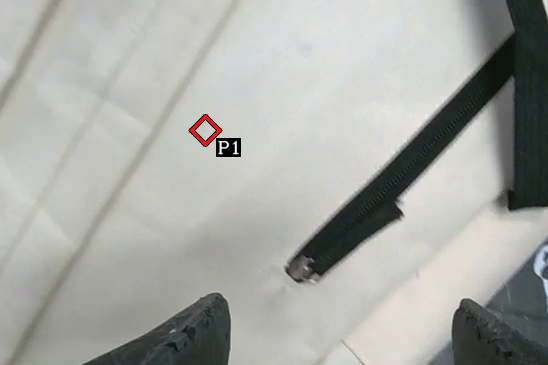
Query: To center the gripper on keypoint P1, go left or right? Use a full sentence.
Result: From the hand's current position, keypoint P1 is to the left.
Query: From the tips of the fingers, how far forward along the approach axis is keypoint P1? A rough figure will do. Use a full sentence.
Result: In the gripper's forward direction, the gap from the tips to keypoint P1 measures 9 cm.
